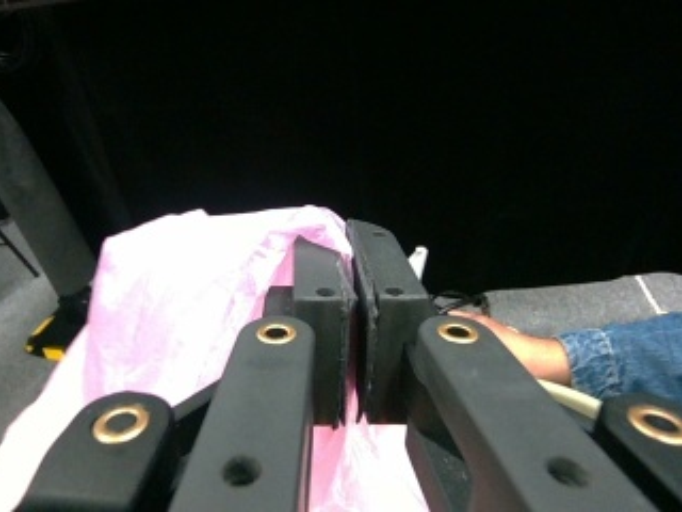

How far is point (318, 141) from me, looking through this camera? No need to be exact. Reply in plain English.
That's 1198 millimetres.
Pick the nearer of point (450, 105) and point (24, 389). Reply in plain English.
Point (450, 105) is closest.
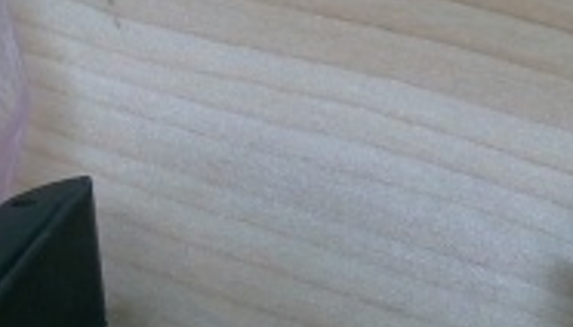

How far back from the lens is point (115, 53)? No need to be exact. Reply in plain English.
Looks like 128 millimetres.
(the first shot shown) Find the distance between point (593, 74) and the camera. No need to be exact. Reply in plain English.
It's about 1079 millimetres away.
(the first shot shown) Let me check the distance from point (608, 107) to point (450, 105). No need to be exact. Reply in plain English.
About 357 millimetres apart.
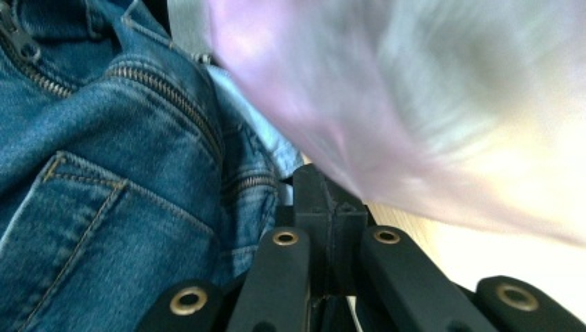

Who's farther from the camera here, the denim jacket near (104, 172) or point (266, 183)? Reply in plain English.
My answer is point (266, 183).
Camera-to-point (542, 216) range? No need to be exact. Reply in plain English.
Somewhere near 178 millimetres.
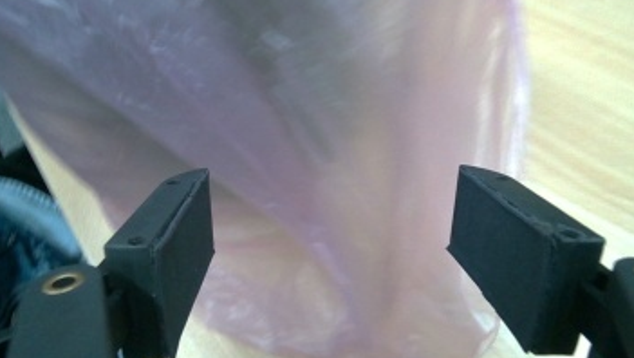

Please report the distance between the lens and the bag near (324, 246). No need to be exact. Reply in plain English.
Its depth is about 207 millimetres.
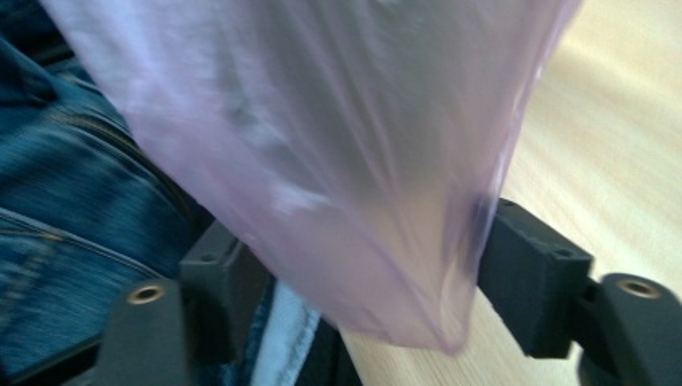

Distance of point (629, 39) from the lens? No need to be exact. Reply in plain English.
Somewhere near 260 millimetres.
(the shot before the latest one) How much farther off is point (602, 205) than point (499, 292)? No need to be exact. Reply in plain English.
Something like 132 millimetres.
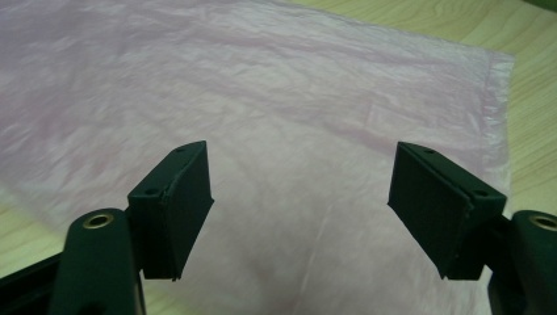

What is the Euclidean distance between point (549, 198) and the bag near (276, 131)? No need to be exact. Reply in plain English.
Looks like 151 millimetres.
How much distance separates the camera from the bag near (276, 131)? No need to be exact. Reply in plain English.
The depth is 168 millimetres.
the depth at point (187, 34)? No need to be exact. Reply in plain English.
Roughly 213 millimetres from the viewpoint.
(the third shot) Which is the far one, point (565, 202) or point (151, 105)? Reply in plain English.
Point (565, 202) is further.
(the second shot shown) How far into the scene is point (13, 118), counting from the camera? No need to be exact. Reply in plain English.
Close to 121 millimetres.
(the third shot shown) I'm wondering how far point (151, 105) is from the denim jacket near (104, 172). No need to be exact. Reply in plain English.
About 40 millimetres.
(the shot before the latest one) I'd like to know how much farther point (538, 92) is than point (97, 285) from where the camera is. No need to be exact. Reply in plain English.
About 84 millimetres further away.
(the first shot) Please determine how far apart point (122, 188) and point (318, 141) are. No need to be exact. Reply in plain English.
It comes to 636 millimetres.
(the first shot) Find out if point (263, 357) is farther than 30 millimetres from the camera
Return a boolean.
True
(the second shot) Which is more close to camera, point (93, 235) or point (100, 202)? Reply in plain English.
Point (93, 235) sits closer.
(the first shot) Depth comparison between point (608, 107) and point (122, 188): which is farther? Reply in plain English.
I think point (122, 188).
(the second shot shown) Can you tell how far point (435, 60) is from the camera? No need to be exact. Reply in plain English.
It's roughly 126 millimetres from the lens.
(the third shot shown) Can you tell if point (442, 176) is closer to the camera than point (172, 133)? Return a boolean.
False
